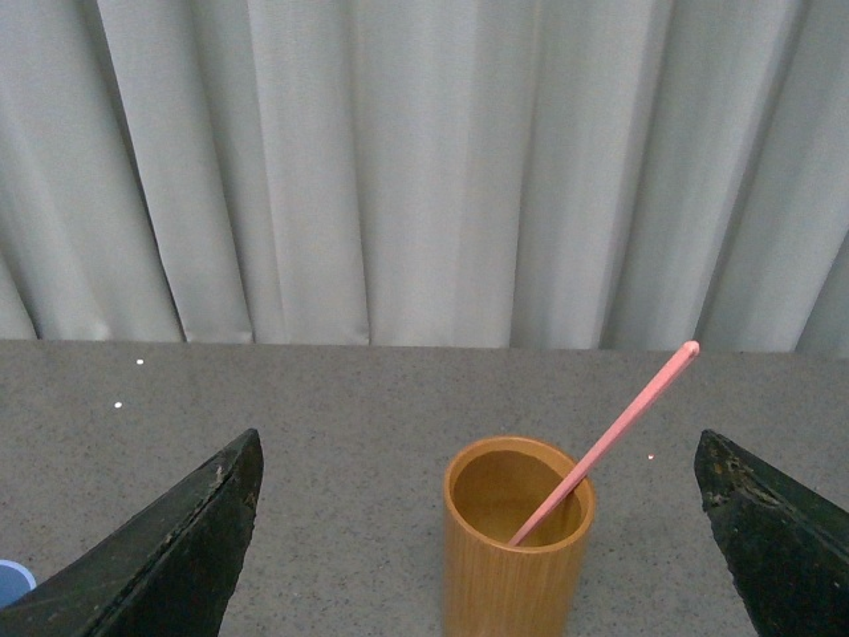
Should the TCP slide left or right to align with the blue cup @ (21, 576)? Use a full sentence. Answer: Relative to my fingers, the blue cup @ (21, 576) is on my left.
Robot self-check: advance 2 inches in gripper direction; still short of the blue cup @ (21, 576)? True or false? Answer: true
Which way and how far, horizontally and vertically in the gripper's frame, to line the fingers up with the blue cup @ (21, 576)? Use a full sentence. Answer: In the end effector's frame, pointing the fingers straight at the blue cup @ (21, 576) calls for a shift of 9.1 inches to the left and 7.8 inches down.
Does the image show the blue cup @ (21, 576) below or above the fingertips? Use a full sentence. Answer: The blue cup @ (21, 576) appears below the fingertips in the image.
